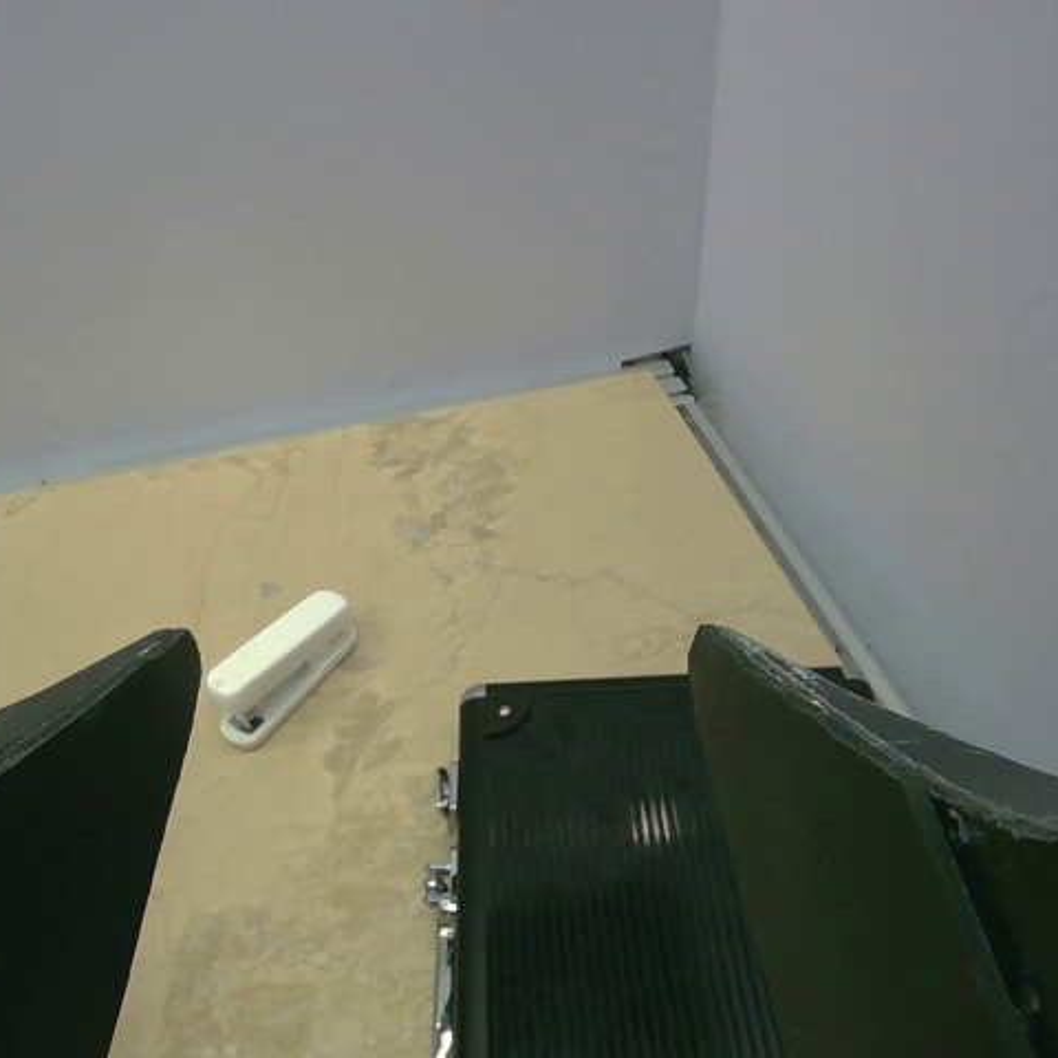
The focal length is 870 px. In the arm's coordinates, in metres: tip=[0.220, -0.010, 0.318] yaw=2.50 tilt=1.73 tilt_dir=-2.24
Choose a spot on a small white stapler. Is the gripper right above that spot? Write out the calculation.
Small white stapler: pixel (281, 668)
Going straight down, the gripper lands: below the image
Error right in the image ≈ -0.130 m
Error up in the image ≈ 0.231 m
Image right, in the arm's axes = (cos(yaw), sin(yaw)) = (cos(2.50), sin(2.50)) = (-0.801, 0.598)
Image up, in the arm's axes = (-sin(yaw), cos(yaw)) = (-0.598, -0.801)
Move = error right · image right + error up · image up = -0.130 · (-0.801, 0.598) + 0.231 · (-0.598, -0.801) = (-0.034, -0.263) m
Target = tip + move = (0.220, -0.010) + (-0.034, -0.263) = (0.186, -0.273) m
Distance to move = √((-0.034)² + (-0.263)²) = 0.265 m
Lined up (within 0.02 m)? 0.265 ≥ 0.02, so no
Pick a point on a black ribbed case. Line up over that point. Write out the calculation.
Black ribbed case: pixel (607, 884)
Going straight down, the gripper lands: below the image
Error right in the image ≈ 0.037 m
Error up in the image ≈ 0.080 m
Image right, in the arm's axes = (cos(yaw), sin(yaw)) = (cos(2.50), sin(2.50)) = (-0.801, 0.598)
Image up, in the arm's axes = (-sin(yaw), cos(yaw)) = (-0.598, -0.801)
Move = error right · image right + error up · image up = 0.037 · (-0.801, 0.598) + 0.080 · (-0.598, -0.801) = (-0.077, -0.042) m
Target = tip + move = (0.220, -0.010) + (-0.077, -0.042) = (0.143, -0.052) m
Distance to move = √((-0.077)² + (-0.042)²) = 0.088 m
Lined up before moving (within 0.02 m)? 0.088 ≥ 0.02, so no
